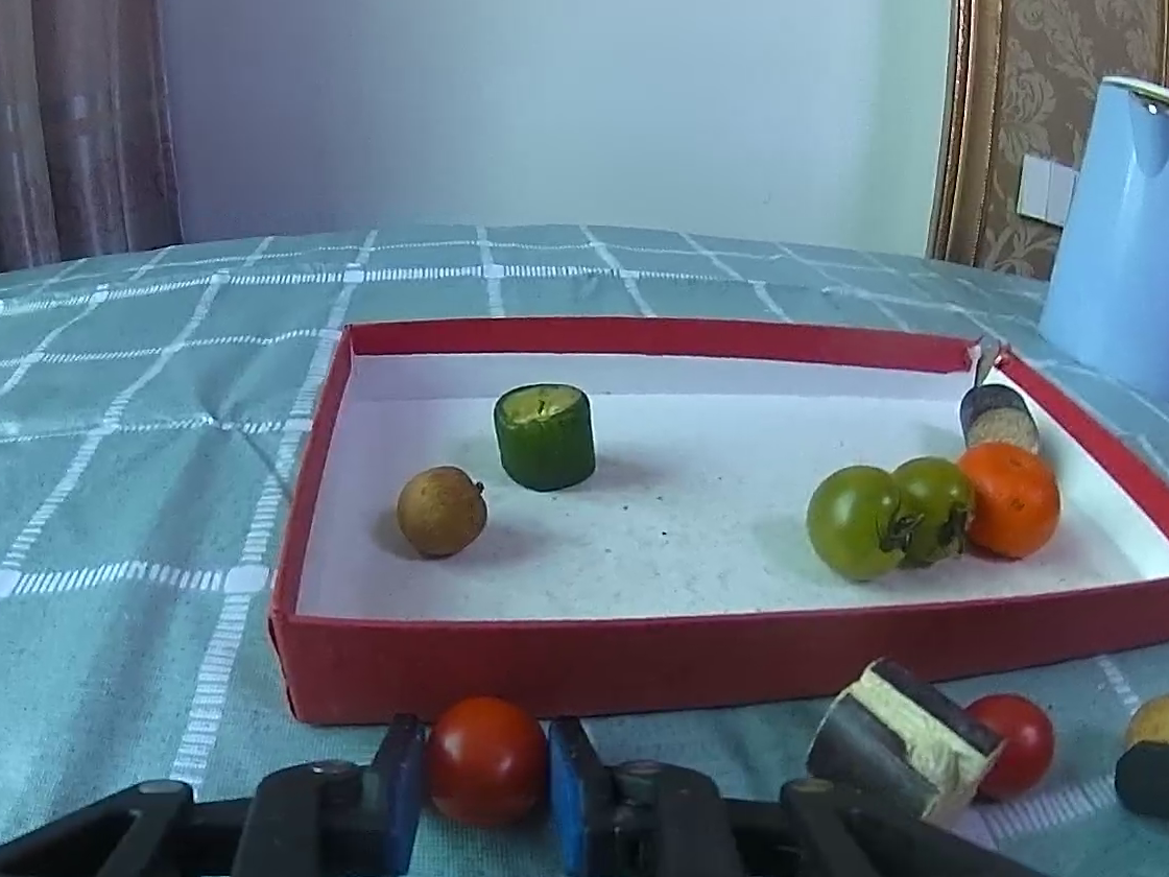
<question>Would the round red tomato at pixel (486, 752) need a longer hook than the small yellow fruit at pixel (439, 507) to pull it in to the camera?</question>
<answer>No.</answer>
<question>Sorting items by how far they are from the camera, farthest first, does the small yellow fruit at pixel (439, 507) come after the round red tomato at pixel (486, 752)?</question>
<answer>No.</answer>
